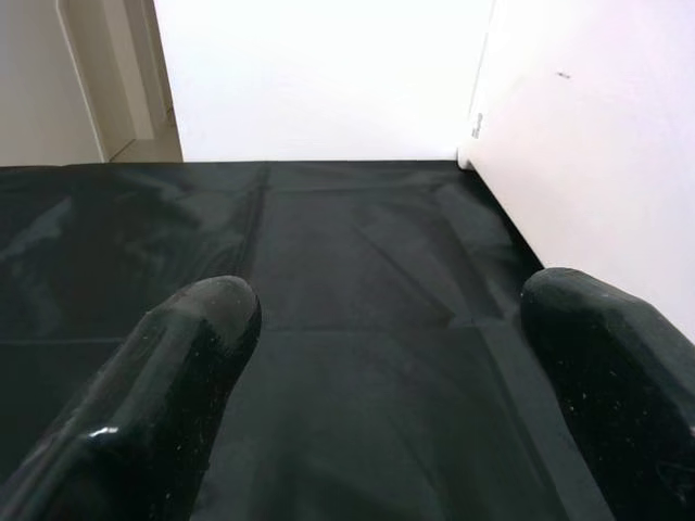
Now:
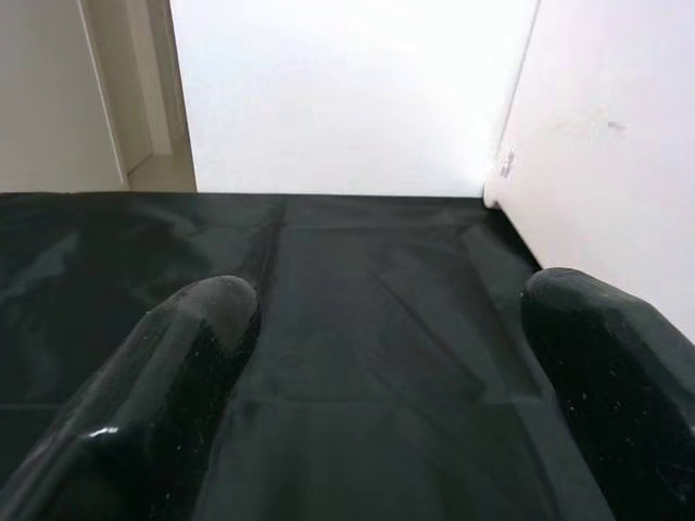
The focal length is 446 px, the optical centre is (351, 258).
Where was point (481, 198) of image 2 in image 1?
[455, 160]
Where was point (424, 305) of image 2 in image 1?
[400, 252]
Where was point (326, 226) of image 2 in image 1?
[308, 188]
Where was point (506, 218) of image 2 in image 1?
[479, 177]
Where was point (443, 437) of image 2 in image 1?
[416, 355]
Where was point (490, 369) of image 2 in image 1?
[459, 301]
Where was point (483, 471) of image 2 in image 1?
[450, 379]
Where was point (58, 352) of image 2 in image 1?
[61, 299]
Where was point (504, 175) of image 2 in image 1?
[475, 135]
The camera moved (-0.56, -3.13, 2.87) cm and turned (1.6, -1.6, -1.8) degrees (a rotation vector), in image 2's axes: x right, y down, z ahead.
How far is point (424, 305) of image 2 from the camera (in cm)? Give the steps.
In image 1: (400, 252)
Lens distortion: small
Corrected for the turn = (400, 252) rotated by (-1.6, 1.6, 1.8) degrees = (413, 266)
Parallax in y = 266 - 305 = -39 px
Pixels from centre = 266 - 258 = 8 px
Depth = (focal length · move down - pixels from centre · move ahead) / parallax = (446 · (-3.13) - 8 · 2.87) / (-39) = (-1395.98 - 22.96) / (-39) = -1418.94 / (-39) = 36.4 cm
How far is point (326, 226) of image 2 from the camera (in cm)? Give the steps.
In image 1: (308, 188)
Lens distortion: small
Corrected for the turn = (308, 188) rotated by (-1.6, 1.6, 1.8) degrees = (323, 200)
Parallax in y = 200 - 226 = -26 px
Pixels from centre = 200 - 258 = -58 px
Depth = (focal length · move down - pixels from centre · move ahead) / parallax = (446 · (-3.13) - (-58) · 2.87) / (-26) = (-1395.98 - (-166.46)) / (-26) = -1229.52 / (-26) = 47.3 cm
